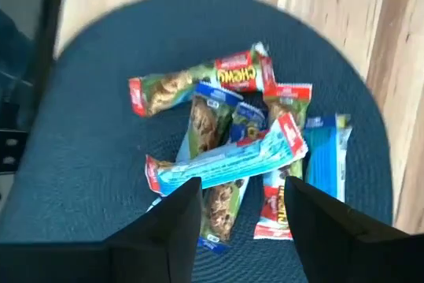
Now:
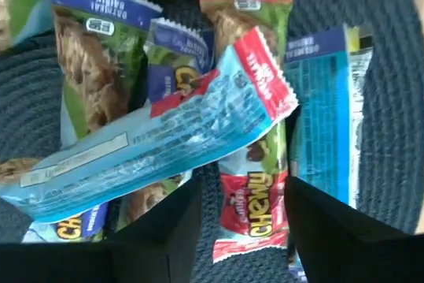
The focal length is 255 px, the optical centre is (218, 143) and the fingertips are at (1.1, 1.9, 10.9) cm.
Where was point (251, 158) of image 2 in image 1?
[281, 177]
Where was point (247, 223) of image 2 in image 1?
[276, 214]
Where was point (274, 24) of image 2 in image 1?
[299, 110]
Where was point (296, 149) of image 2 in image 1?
[307, 176]
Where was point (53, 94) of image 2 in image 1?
[176, 133]
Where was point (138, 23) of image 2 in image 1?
[231, 103]
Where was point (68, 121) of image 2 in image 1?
[187, 147]
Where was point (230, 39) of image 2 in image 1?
[276, 115]
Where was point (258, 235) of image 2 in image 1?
[282, 223]
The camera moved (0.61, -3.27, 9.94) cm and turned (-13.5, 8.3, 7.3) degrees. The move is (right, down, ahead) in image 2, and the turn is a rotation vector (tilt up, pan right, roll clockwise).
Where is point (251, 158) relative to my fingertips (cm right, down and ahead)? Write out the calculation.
In image 1: (281, 177)
Lens distortion: small
Corrected for the turn = (281, 177) rotated by (13.5, -8.3, -7.3) degrees = (243, 111)
Disparity in y = 111 - 158 = -47 px
Pixels from centre = 111 - 143 = -32 px
Depth = (focal length * move down - pixels from centre * move ahead) / disparity = (255 * (-3.27) - (-32) * 9.94) / (-47) = (-833.85 - (-318.08)) / (-47) = -515.77 / (-47) = 11.0 cm
Right of the camera = (x - centre x) * depth / focal length = (251 - 218) * 11.0 / 255 = 1.4 cm
Down from the camera = (y - centre y) * depth / focal length = (158 - 143) * 11.0 / 255 = 0.6 cm
From the fingertips = (right, down, depth) - fingertips = (1.4, 0.6, 11.0) - (1.1, 1.9, 10.9) = (0.3, -1.3, 0.1) cm
Is that point where the fingertips would close? maybe
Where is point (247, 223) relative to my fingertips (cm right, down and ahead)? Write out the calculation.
In image 1: (276, 214)
Lens distortion: small
Corrected for the turn = (276, 214) rotated by (13.5, -8.3, -7.3) degrees = (241, 146)
Disparity in y = 146 - 223 = -77 px
Pixels from centre = 146 - 143 = 3 px
Depth = (focal length * move down - pixels from centre * move ahead) / disparity = (255 * (-3.27) - 3 * 9.94) / (-77) = (-833.85 - 29.82) / (-77) = -863.67 / (-77) = 11.2 cm
Right of the camera = (x - centre x) * depth / focal length = (247 - 218) * 11.2 / 255 = 1.3 cm
Down from the camera = (y - centre y) * depth / focal length = (223 - 143) * 11.2 / 255 = 3.5 cm
From the fingertips = (right, down, depth) - fingertips = (1.3, 3.5, 11.2) - (1.1, 1.9, 10.9) = (0.2, 1.6, 0.3) cm
Is that point where the fingertips would close? maybe
